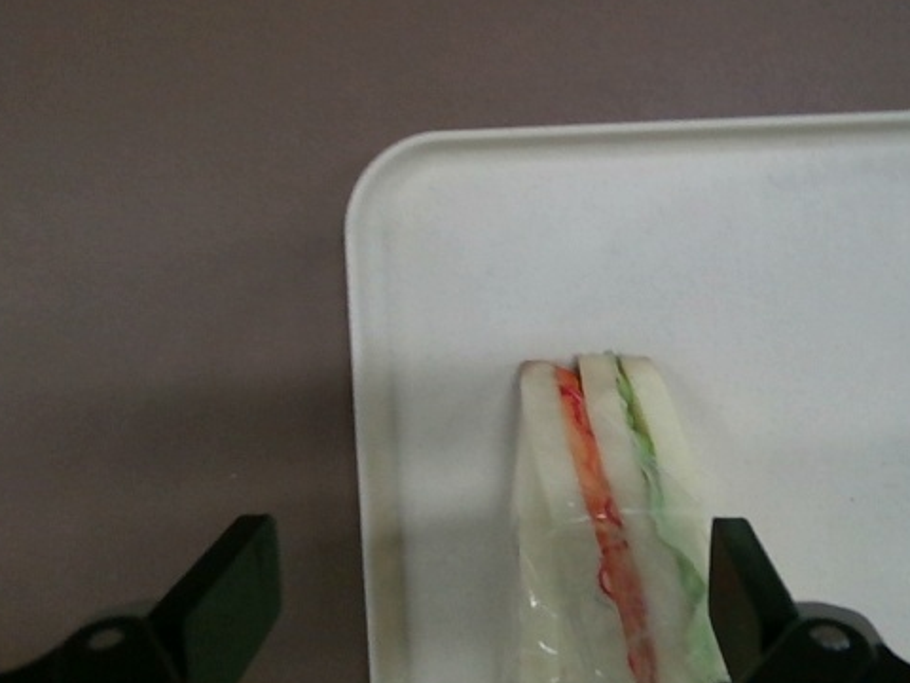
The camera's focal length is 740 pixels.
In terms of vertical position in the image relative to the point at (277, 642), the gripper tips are further up.
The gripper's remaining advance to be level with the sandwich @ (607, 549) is 3.9 centimetres.
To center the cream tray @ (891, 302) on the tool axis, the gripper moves 13.5 centimetres right and 3.1 centimetres up.
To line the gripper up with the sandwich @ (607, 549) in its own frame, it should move 2.7 centimetres right and 2.7 centimetres down.
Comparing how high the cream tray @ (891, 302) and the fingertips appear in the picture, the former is higher.
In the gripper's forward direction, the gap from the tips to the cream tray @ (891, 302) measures 10.8 centimetres.
